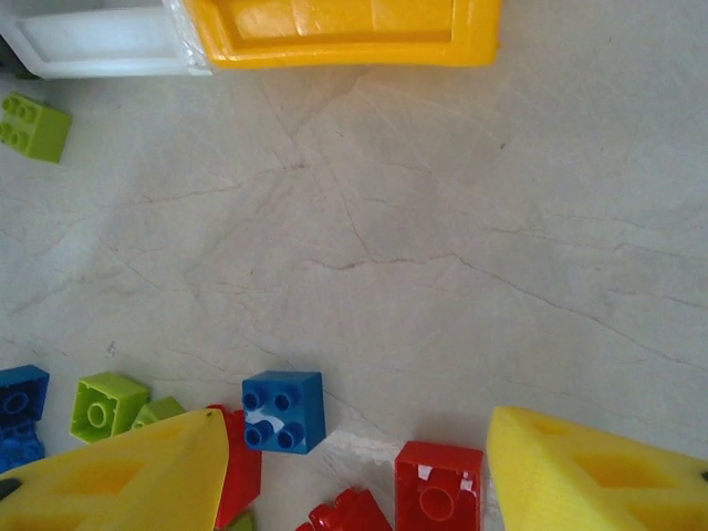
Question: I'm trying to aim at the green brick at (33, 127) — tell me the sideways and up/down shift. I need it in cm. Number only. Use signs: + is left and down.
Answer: +18.7, -3.4

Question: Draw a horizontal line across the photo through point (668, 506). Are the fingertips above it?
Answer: yes

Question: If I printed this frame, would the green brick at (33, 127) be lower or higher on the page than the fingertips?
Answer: higher

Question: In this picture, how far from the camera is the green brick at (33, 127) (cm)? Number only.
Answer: 25.2

